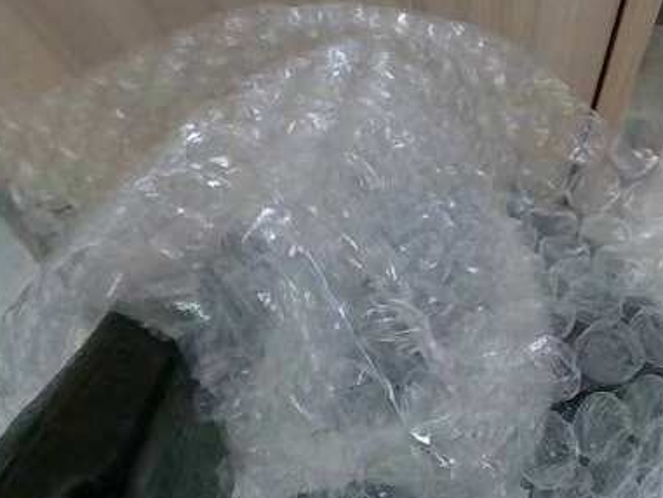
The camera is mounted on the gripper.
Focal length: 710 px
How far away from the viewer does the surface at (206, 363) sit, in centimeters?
About 7.7 centimeters.

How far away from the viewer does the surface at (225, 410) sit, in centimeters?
About 8.0 centimeters.

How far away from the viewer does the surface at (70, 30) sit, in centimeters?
About 43.2 centimeters.

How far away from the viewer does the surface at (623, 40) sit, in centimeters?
About 34.3 centimeters.

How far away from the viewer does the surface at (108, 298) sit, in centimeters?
About 7.9 centimeters.

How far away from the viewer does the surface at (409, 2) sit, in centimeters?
About 34.8 centimeters.

